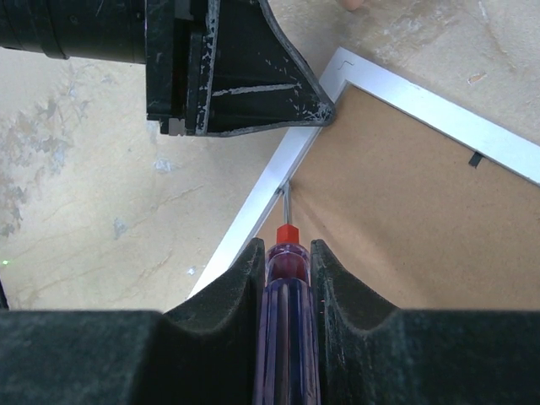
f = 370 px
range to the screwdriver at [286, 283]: 12.4 cm
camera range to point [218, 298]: 8.6 cm
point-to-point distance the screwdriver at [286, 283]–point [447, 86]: 15.0 cm
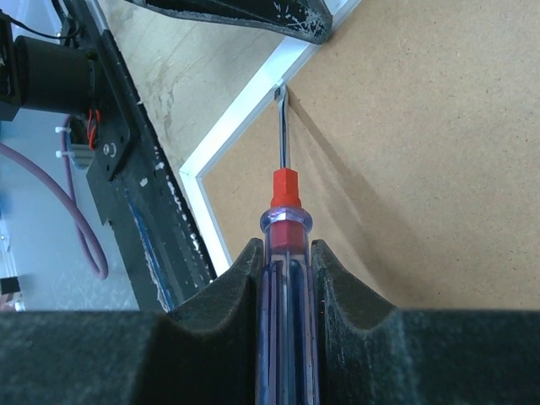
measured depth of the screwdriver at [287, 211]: 13.9 cm
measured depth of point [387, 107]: 15.4 cm
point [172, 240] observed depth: 29.6 cm
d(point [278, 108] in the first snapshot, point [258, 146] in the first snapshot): 6.2 cm
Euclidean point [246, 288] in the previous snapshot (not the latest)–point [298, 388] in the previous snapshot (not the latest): 3.0 cm
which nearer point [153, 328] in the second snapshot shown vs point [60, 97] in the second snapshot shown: Point [153, 328] in the second snapshot shown
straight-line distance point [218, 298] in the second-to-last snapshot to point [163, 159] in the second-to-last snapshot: 22.9 cm
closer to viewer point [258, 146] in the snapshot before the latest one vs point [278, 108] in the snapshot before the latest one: Point [278, 108] in the snapshot before the latest one
